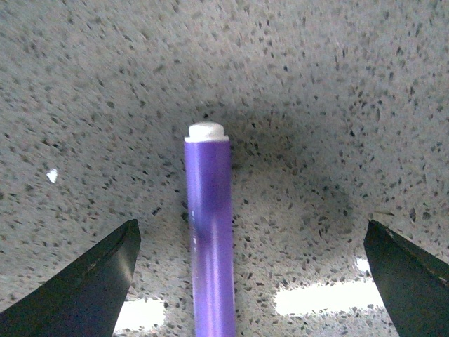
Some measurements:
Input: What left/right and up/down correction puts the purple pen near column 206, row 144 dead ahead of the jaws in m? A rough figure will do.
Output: left 0.01 / up 0.03
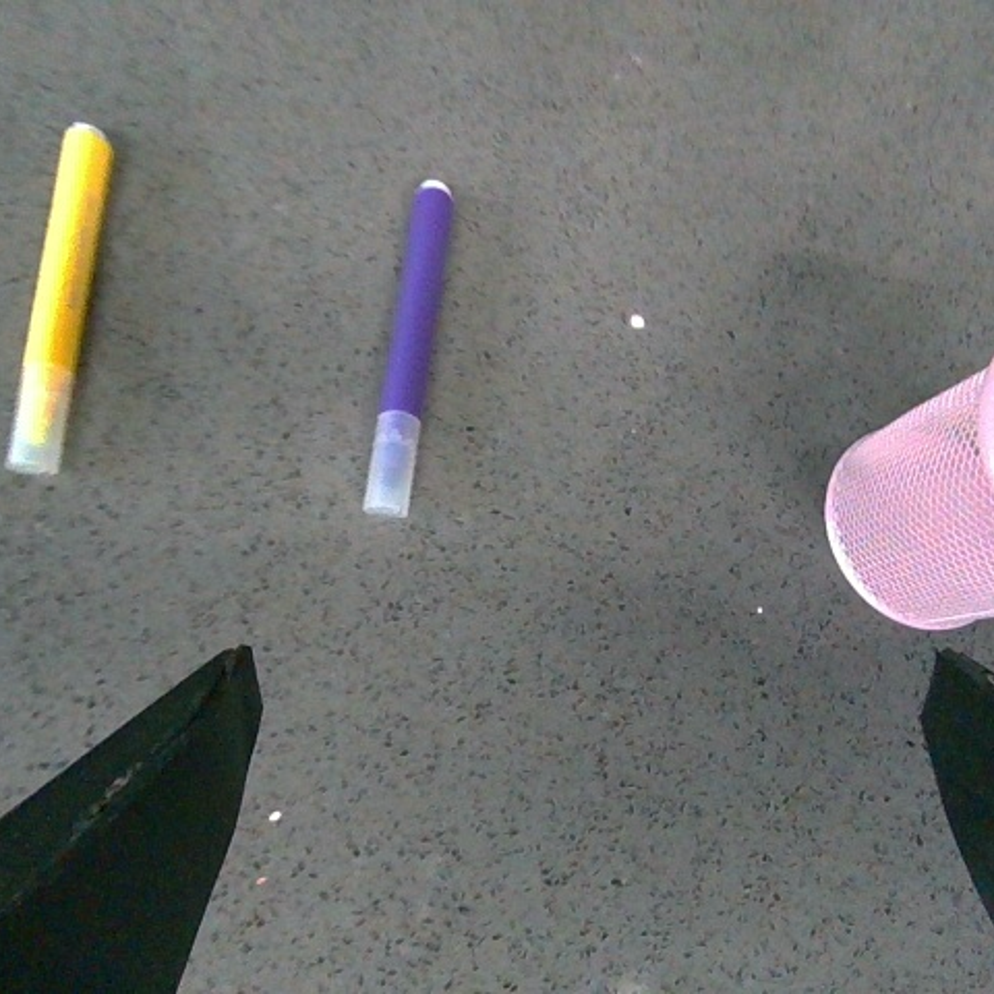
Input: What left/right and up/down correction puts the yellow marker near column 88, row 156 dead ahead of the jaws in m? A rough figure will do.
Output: left 0.16 / up 0.03
